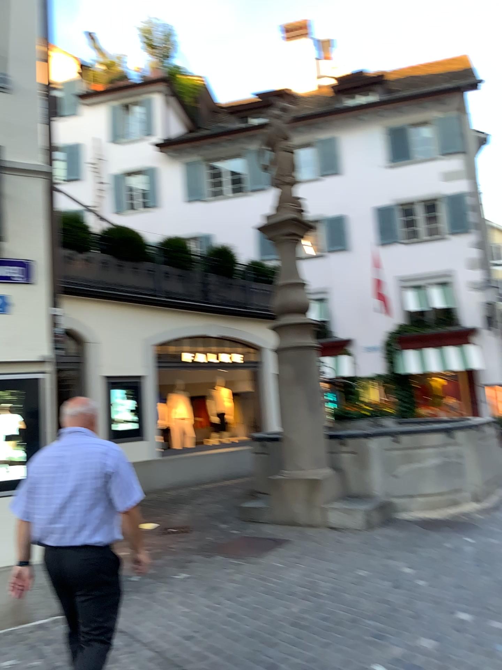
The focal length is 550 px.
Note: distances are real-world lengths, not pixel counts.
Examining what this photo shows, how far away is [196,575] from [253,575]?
0.50 metres

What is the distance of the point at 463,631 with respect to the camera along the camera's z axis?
3.54m

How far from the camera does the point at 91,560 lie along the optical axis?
269cm

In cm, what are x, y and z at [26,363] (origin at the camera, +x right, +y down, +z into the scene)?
(-184, 30, 456)

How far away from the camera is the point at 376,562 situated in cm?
477

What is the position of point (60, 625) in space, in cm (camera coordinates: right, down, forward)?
(-138, 216, 402)

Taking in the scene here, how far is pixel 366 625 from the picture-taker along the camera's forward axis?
367 centimetres

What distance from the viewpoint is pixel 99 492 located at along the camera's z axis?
2.78 m

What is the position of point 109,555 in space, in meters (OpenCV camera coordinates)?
(-0.70, 1.14, 2.79)

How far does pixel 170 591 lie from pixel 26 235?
125 inches

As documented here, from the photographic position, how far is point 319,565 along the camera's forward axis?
4.80 metres

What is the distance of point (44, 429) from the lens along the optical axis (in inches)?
185

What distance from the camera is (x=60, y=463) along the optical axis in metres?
2.74

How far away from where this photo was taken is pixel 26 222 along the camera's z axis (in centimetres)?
472
